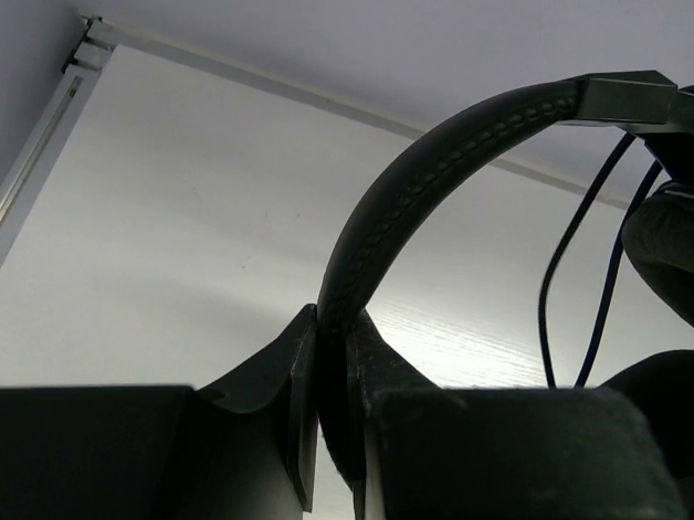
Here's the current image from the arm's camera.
Of point (339, 335) and point (172, 121), the more remote from the camera is point (172, 121).
Of point (528, 60) and point (463, 295), the one sitting further away is point (463, 295).
From point (463, 295) to point (580, 168) it is 21 cm.
From the viewpoint of this photo, point (580, 168) is 48 cm away.
Relative to the camera, point (480, 88) sits at a depth of 42 cm.
The photo places point (180, 76) at a depth of 45 cm.
